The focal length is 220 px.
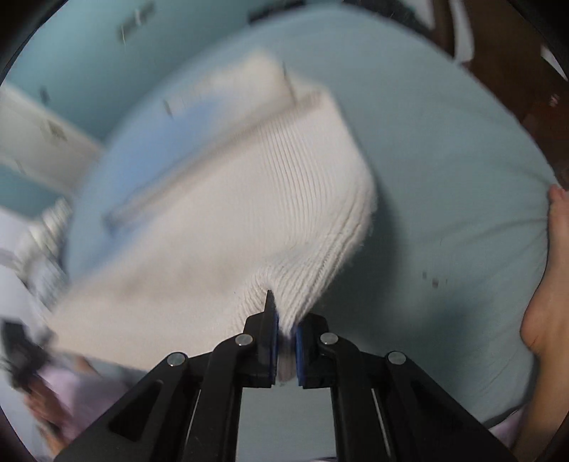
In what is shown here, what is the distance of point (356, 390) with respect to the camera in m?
0.05

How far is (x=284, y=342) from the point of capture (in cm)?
9.4

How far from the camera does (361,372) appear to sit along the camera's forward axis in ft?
0.20

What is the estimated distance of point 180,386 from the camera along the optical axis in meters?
0.06

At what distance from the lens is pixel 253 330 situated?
0.09m

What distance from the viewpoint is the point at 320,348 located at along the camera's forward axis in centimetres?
7.7

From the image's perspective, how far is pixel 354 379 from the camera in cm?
5.8
